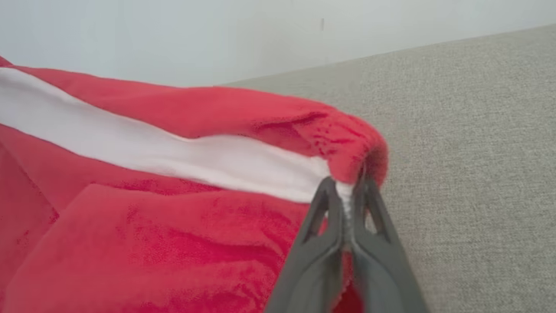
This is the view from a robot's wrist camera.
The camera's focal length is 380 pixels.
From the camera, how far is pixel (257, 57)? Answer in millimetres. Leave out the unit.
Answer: 602
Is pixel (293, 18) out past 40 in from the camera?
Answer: no
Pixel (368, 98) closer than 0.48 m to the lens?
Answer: yes
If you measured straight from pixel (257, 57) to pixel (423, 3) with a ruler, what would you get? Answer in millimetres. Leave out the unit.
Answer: 257
